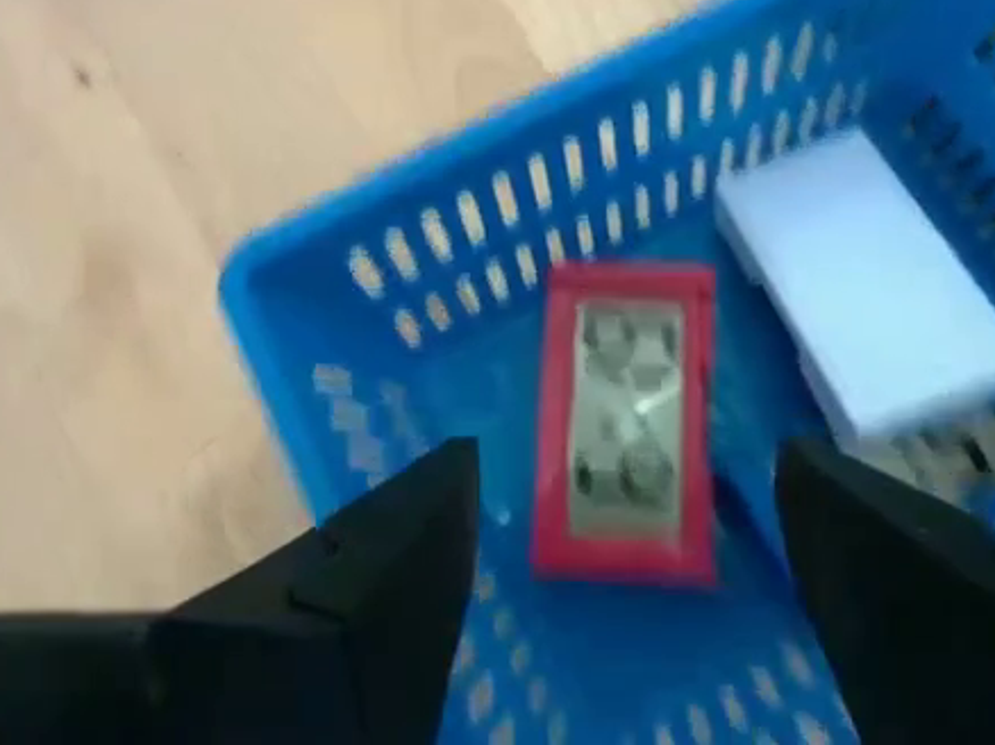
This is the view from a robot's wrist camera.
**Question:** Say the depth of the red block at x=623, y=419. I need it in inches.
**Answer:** 5.3 inches

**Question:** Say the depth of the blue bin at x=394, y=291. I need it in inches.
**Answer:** 5.3 inches

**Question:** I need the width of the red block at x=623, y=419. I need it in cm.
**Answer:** 3.1 centimeters

